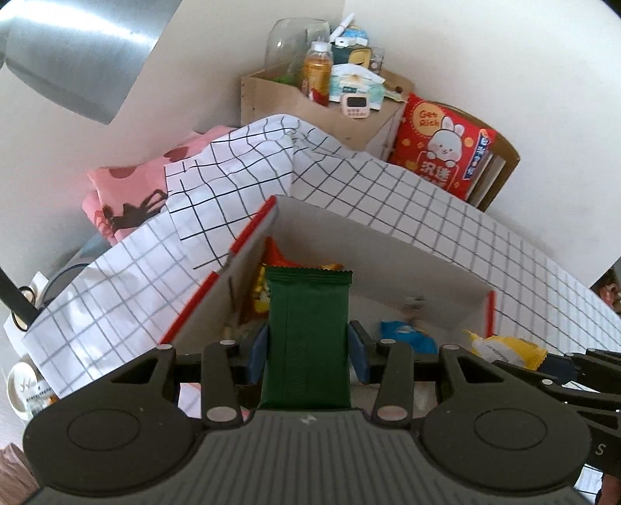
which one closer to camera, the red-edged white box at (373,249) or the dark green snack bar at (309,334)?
the dark green snack bar
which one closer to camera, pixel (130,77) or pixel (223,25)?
pixel (130,77)
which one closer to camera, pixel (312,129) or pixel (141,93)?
pixel (141,93)
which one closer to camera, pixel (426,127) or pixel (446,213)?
pixel (446,213)
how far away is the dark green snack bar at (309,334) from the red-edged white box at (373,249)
19.3 cm
